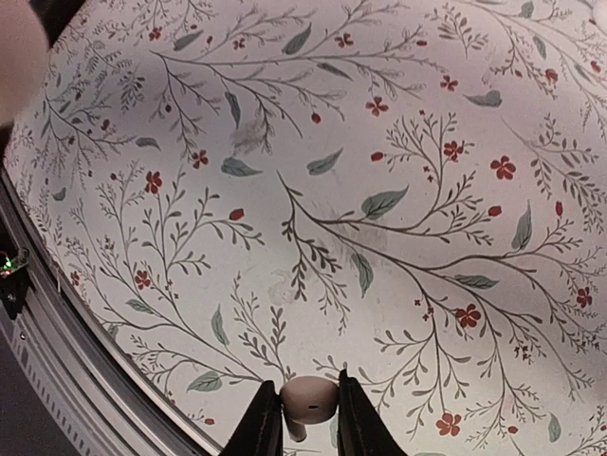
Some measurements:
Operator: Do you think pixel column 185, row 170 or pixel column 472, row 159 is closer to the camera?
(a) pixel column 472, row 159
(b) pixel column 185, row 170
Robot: a
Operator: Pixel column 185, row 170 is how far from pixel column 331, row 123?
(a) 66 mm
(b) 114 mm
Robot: b
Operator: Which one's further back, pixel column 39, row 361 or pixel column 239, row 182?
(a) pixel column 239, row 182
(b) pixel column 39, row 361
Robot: b
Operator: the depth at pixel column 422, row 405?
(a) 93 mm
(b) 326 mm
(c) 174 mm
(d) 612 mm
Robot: c
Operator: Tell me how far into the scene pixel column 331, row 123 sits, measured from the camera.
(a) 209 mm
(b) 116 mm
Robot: a
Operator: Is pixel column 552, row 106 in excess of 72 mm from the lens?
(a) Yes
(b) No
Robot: a
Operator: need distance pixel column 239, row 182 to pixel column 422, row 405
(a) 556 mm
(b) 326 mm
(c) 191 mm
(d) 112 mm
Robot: c
